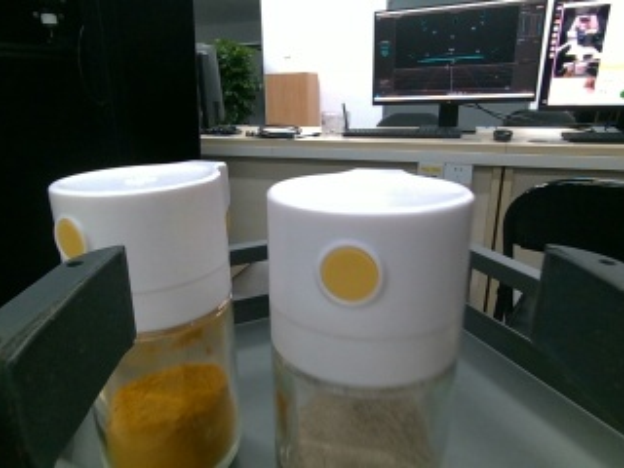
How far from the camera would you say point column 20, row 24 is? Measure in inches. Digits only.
50.2
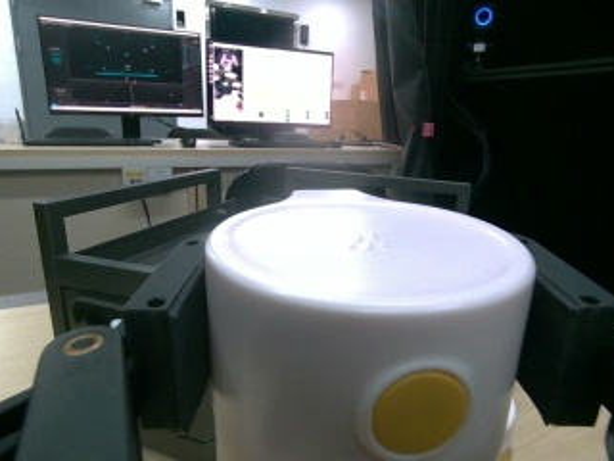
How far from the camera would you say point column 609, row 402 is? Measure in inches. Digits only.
2.7
